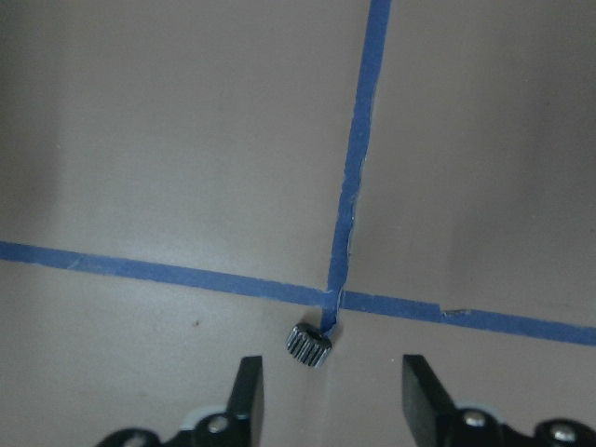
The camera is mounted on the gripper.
> Tell me the distance between the point at (529, 354) and the point at (345, 323). Use cm.
Approximately 9.7 cm
> Estimate how far from the lens the point at (397, 415) is. Use cm.
Approximately 23.3 cm
> Camera distance of the point at (250, 337), in cm?
Approximately 23.3 cm
> Could you estimate how far the point at (493, 71) is from the camera, in cm?
Approximately 21.2 cm
> Taking depth into account, what's the distance between the point at (397, 415) and the point at (493, 71), in cm?
Approximately 18.4 cm
